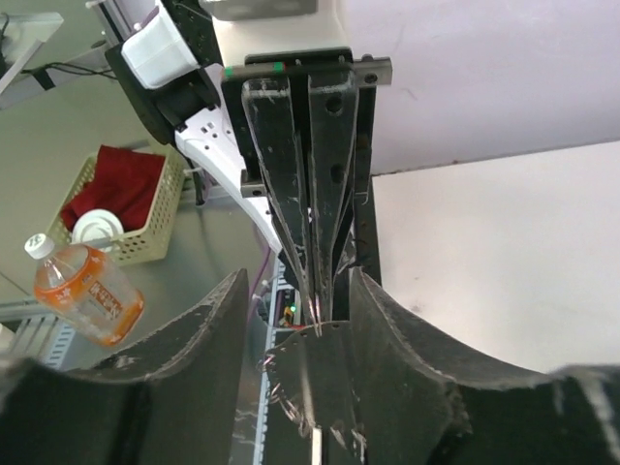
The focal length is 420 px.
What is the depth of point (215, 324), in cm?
9.5
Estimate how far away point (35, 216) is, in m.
1.153
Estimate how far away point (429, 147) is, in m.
0.787
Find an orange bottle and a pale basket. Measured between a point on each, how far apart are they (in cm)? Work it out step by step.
Orange bottle: at (83, 288), depth ≈ 55.6 cm
Pale basket: at (138, 246), depth ≈ 71.2 cm
Difference across the image ≈ 5.2 cm
Depth difference = 71.2 - 55.6 = 15.6 cm
Total distance = √(difference across the image² + depth difference²) = √(5.2² + 15.6²) = 16.4 cm
